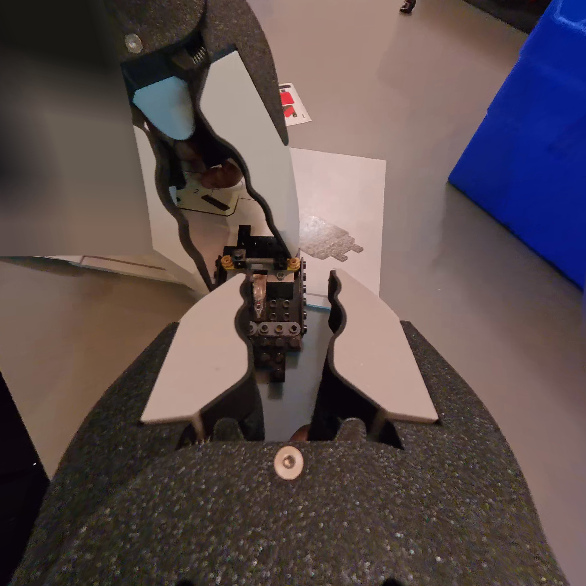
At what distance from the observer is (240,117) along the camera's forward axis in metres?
0.111

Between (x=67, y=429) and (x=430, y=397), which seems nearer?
(x=430, y=397)

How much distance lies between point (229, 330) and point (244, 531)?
5.5 centimetres

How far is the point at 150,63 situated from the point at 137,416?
0.134m

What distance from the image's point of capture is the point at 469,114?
0.220 metres

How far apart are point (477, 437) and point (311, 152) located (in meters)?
0.207

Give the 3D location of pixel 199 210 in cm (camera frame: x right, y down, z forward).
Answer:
(-6.6, -5.8, 17.4)

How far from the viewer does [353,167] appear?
0.195 m

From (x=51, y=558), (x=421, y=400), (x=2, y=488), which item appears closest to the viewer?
(x=51, y=558)

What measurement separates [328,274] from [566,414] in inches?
6.00

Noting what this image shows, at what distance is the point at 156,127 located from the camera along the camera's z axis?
12.8cm

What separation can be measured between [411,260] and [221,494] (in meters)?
0.166

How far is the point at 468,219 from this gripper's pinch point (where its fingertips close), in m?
0.142

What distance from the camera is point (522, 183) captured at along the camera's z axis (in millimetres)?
151

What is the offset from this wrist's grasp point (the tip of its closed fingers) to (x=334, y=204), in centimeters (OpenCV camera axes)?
(3.2, -5.5, 3.8)

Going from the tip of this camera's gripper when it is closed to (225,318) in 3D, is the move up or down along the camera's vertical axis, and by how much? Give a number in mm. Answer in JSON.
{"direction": "down", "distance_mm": 20}

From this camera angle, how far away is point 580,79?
10.8cm

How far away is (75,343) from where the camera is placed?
0.143 m

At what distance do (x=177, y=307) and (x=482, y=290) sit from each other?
0.197 metres

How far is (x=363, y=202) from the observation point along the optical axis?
183mm

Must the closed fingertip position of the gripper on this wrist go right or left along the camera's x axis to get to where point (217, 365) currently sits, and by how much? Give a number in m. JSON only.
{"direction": "left", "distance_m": 0.022}

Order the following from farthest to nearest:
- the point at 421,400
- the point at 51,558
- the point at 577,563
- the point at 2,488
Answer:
the point at 2,488 → the point at 577,563 → the point at 421,400 → the point at 51,558

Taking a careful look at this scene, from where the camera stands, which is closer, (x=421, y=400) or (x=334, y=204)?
(x=421, y=400)

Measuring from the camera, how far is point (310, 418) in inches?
5.20

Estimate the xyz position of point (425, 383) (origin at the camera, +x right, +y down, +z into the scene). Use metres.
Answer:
(0.037, 0.026, 0.069)

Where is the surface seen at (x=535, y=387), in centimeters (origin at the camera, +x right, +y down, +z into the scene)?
(13.8, 5.4, 14.1)

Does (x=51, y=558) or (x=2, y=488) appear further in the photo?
(x=2, y=488)
